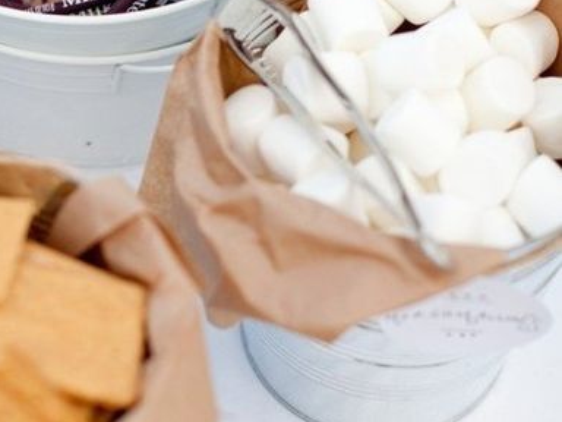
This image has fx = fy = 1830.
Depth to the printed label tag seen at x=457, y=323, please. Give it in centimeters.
76.8 cm.
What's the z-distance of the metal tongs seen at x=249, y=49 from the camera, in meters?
0.859 m.
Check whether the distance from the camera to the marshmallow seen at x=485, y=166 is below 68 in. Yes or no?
Yes.
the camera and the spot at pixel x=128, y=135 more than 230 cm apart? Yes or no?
No.
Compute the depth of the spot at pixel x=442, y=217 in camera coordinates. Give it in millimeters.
780 mm.
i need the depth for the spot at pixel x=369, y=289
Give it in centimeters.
74.6 cm.
